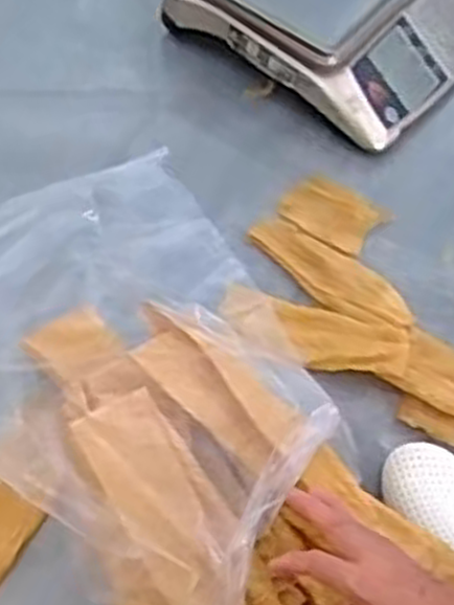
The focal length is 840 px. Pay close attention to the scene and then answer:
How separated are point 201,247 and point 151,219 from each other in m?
0.070

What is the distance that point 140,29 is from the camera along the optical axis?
1158 millimetres

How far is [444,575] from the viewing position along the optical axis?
654 mm

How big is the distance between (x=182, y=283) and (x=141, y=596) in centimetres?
37.8

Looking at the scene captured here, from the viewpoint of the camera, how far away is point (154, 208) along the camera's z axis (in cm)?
97.4

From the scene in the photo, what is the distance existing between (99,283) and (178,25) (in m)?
0.406

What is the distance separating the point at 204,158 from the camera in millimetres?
1132

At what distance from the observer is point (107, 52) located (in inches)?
44.69

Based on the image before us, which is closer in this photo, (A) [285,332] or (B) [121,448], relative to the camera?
(B) [121,448]

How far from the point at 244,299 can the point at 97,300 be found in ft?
0.516

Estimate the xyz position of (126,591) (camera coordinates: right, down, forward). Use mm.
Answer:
(-77, 221, 623)

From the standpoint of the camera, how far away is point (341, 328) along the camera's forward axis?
889mm

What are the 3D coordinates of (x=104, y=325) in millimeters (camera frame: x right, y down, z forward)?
(-121, 23, 821)

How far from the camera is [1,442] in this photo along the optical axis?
72.5 centimetres

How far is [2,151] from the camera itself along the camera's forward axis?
100.2 centimetres

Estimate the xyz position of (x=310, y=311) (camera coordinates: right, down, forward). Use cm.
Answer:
(8.8, 1.1, 90.8)

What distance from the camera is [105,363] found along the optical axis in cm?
76.5

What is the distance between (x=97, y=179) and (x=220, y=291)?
0.657 feet

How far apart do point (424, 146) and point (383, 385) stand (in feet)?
1.199
